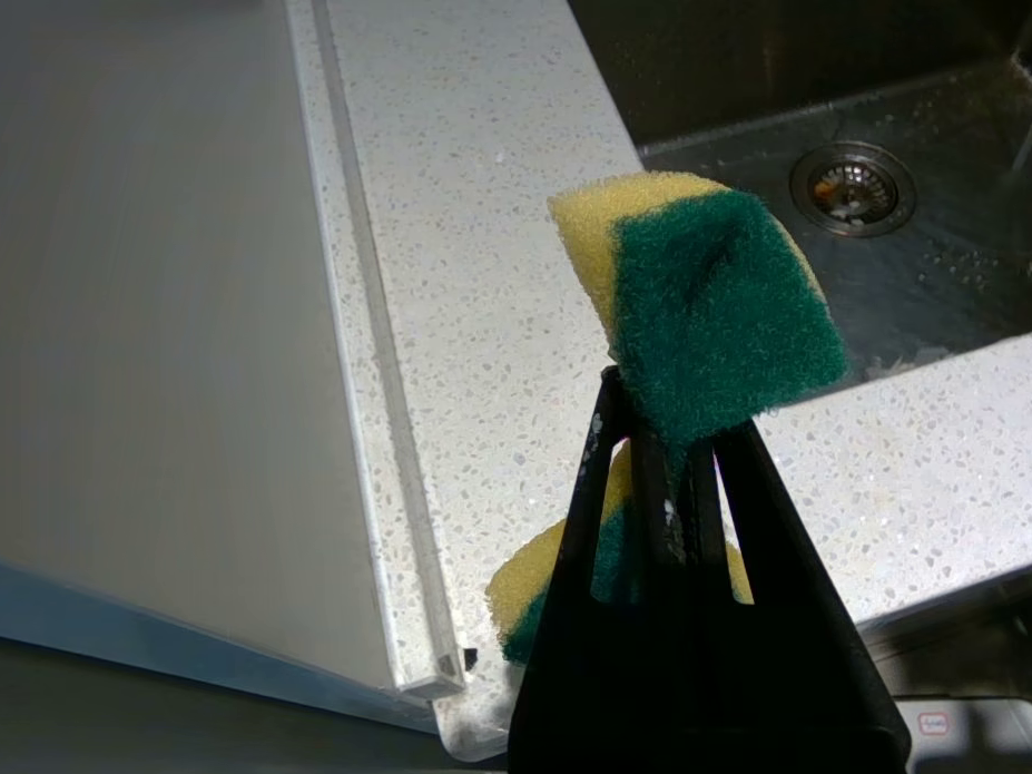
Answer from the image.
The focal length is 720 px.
If air were blown at the stainless steel sink basin at (x=849, y=107) from the outside inward toward the photo's middle, which way would the stainless steel sink basin at (x=849, y=107) be pushed, right or left?
A. left
B. right
A

Of two statements, 'the stainless steel sink basin at (x=849, y=107) is left of the centre' and 'the stainless steel sink basin at (x=849, y=107) is right of the centre', which is false, the first or the second?
A. the second
B. the first
B

To turn away from the drain at (x=849, y=182), should the wrist camera pan left or right?
A. left
B. right
A

